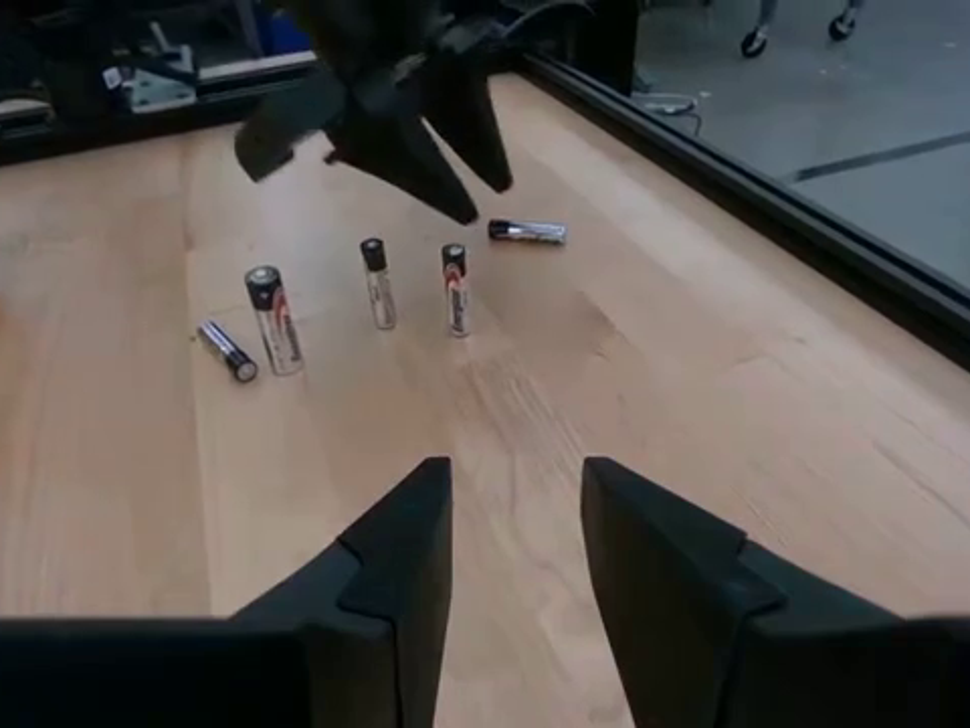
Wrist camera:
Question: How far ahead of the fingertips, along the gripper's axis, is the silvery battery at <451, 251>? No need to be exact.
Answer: 18 centimeters forward.

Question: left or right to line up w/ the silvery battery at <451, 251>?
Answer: Left, judging by the image.

